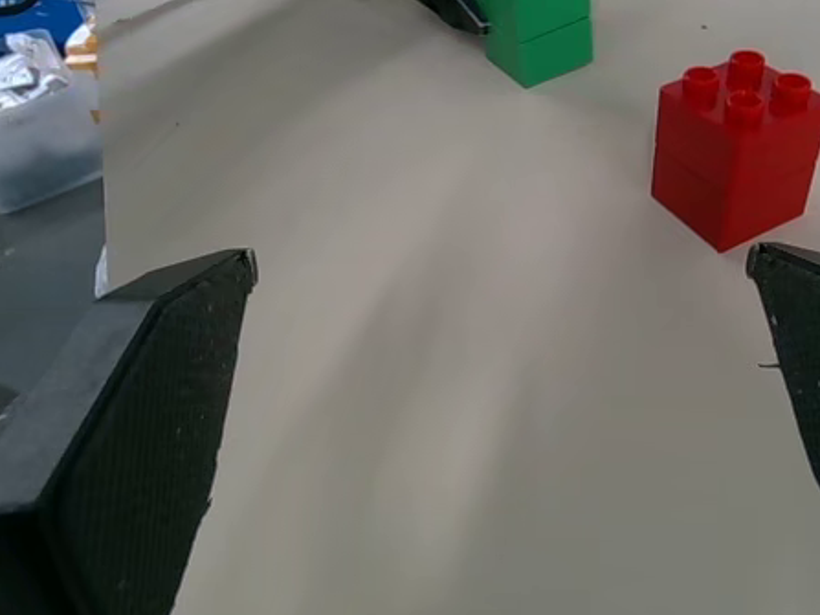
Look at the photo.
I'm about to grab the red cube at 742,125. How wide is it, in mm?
41 mm

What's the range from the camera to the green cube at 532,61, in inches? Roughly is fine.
11 in

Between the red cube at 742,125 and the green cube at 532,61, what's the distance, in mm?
106 mm

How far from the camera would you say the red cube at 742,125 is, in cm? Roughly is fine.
18 cm

